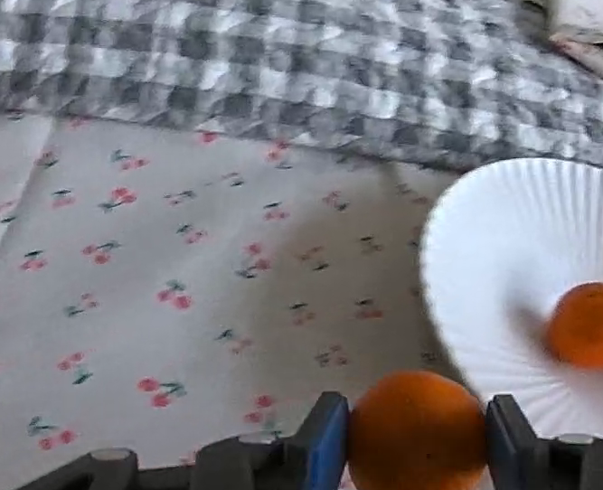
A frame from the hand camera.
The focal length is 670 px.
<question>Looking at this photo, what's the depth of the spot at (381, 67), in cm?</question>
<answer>Roughly 37.5 cm from the viewpoint.</answer>
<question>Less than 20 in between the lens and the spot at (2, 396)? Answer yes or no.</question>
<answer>Yes.</answer>
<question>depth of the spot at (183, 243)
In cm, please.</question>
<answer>The depth is 30.8 cm.</answer>
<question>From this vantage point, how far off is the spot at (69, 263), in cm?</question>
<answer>Approximately 29.0 cm.</answer>
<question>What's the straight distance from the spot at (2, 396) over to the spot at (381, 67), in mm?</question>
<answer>Somewhere around 264 mm.</answer>
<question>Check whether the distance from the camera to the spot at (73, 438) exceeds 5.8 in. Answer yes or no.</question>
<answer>Yes.</answer>
